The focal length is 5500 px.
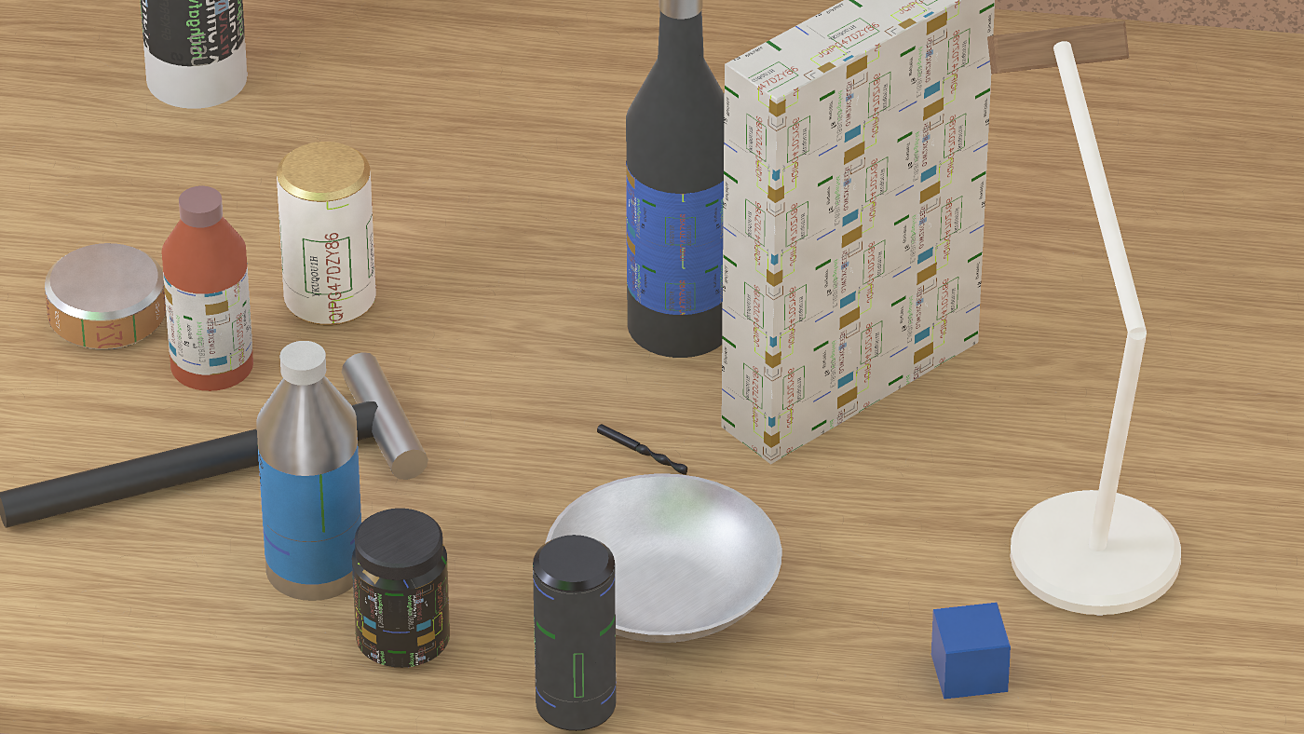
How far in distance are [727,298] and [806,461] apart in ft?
0.45

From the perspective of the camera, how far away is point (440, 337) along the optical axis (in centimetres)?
392.1

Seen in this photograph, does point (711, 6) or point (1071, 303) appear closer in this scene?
point (1071, 303)

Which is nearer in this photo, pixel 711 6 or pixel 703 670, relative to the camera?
pixel 703 670

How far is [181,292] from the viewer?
12.543 feet

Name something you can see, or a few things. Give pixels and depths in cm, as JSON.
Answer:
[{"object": "can", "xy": [326, 233], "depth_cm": 387.0}, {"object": "jar", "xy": [400, 588], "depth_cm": 361.0}]

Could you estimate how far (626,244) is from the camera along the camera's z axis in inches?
157.47

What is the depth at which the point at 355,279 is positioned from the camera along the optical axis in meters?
3.91

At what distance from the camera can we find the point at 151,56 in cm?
410.9

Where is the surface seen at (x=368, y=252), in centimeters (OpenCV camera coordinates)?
(-20.2, -8.1, 390.7)

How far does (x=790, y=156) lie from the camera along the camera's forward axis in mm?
3648

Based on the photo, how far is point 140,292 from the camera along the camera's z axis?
3905mm

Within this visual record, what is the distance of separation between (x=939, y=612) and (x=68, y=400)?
65.8 cm

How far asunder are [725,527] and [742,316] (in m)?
0.15

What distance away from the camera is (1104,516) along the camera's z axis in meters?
3.69

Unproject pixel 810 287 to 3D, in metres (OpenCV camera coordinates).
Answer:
(0.108, -0.054, 3.741)

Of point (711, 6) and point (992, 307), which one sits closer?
point (992, 307)

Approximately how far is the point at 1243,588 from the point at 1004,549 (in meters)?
0.17
